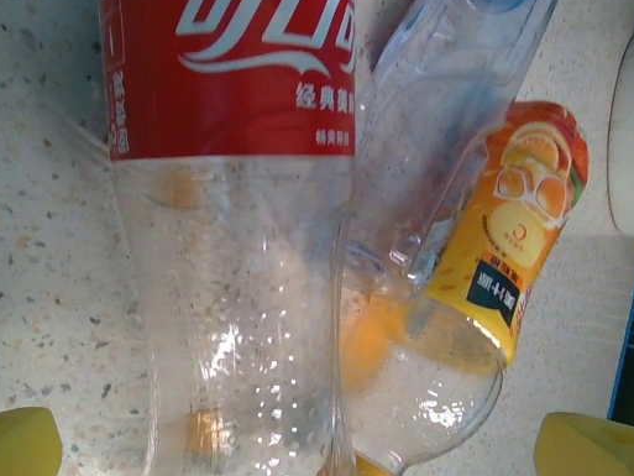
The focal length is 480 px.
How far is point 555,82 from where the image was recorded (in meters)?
0.365

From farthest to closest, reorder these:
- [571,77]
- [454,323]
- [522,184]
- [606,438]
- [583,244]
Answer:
1. [583,244]
2. [571,77]
3. [522,184]
4. [454,323]
5. [606,438]

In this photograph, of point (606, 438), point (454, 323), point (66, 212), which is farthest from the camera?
point (454, 323)

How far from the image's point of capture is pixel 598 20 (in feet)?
1.379

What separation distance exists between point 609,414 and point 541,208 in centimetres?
56.0

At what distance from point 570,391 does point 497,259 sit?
35.4cm

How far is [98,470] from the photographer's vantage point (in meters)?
0.136

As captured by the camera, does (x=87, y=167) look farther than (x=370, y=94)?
No

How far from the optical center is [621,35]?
47.0 centimetres

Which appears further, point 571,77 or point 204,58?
point 571,77

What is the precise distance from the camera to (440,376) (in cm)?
18.0

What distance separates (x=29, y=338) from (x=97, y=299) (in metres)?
0.020

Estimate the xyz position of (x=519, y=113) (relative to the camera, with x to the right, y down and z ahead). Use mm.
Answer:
(93, -57, 229)

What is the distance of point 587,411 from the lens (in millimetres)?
526

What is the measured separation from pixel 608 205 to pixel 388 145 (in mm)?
380

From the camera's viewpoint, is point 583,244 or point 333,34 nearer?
point 333,34

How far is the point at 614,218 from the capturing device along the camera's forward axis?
0.513 meters

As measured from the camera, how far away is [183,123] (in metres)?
0.095

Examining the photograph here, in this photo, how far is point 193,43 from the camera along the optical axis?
0.092m

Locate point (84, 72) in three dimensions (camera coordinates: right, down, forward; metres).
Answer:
(-0.062, -0.044, 0.126)

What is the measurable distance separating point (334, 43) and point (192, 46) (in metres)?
0.030

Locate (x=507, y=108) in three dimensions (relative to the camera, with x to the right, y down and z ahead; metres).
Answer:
(0.081, -0.055, 0.211)

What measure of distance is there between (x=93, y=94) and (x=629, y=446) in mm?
140
